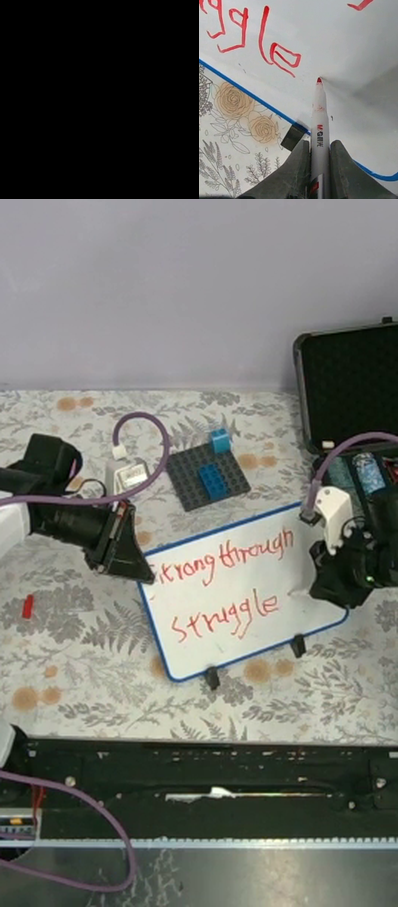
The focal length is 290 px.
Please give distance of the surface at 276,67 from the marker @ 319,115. 2.6 in
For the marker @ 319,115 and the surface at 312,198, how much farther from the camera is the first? 2.0 in
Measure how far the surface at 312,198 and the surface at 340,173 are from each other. 0.9 in
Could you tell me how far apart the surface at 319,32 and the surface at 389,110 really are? 2.5 in
